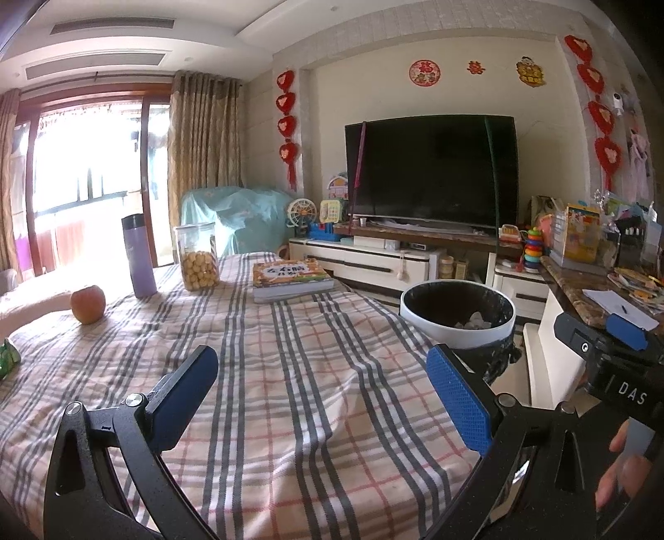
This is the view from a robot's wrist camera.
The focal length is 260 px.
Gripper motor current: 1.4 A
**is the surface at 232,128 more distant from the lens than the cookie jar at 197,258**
yes

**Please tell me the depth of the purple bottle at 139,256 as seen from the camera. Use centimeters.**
48.4

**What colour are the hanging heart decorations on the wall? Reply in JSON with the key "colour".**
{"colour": "red"}

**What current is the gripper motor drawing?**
The gripper motor is drawing 1.4 A.

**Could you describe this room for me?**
This is a lived-in room with a large television on a low cabinet and festive decorations on the wall around it. In front is a surface covered in checked cloth, holding a fruit, a bottle, a jar and a book. Bright light comes in through a large glass door or window on the left, and the counter on the right is cluttered.

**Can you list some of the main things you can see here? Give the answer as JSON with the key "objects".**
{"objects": ["television", "curtains", "apple", "bottle", "clear jar", "book", "trash bin", "stacking ring toy", "plaid cloth", "heart decorations"]}

